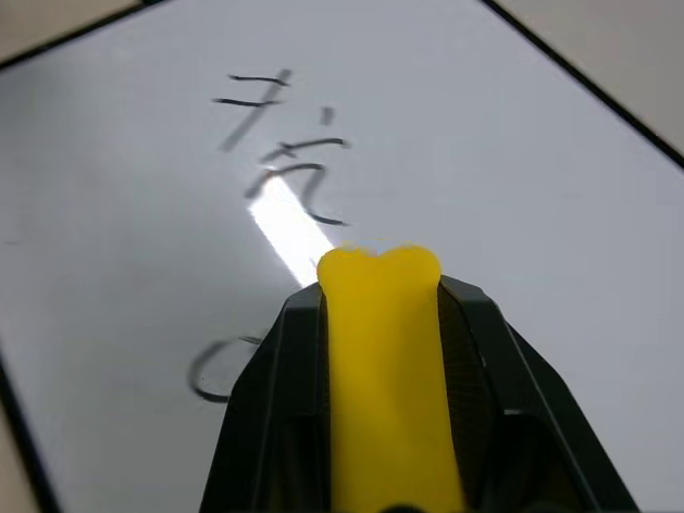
What's the range from the camera to the spot at (x=159, y=282)? -> 12 centimetres.
Check whether the spot at (x=417, y=385) lies at a greater depth than the spot at (x=411, y=196). -> No.
The spot at (x=349, y=458) — depth? -> 7 centimetres.
